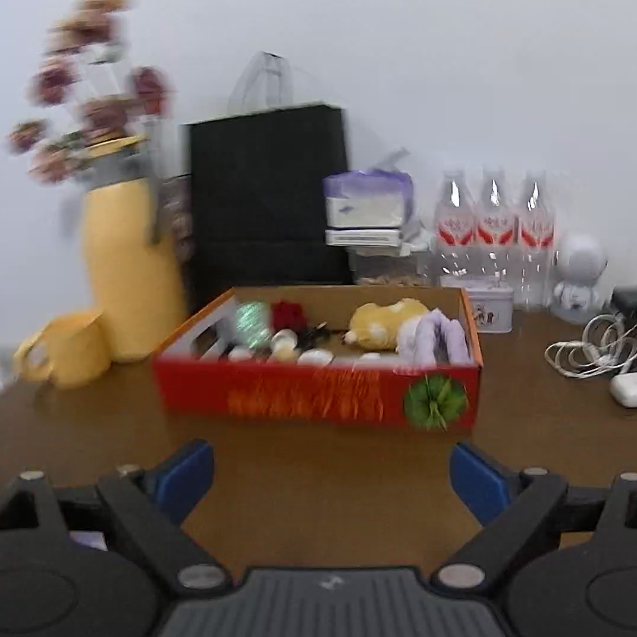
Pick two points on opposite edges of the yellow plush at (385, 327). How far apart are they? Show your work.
Physical size ≈ 5.3 cm
Edge pixels: (383, 306), (389, 349)
Size in the image = √((389 − 383)² + (349 − 306)²) = 43 px
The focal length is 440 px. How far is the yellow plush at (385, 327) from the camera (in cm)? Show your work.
Distance = focal length × physical size ÷ size in the image = 440 × 5.3 ÷ 43 = 54.2 cm
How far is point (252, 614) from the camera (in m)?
0.045
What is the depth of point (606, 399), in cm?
41.6
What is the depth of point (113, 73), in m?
0.693
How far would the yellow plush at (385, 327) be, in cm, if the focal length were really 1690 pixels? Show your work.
Distance = focal length × physical size ÷ size in the image = 1690 × 5.3 ÷ 43 = 208.3 cm
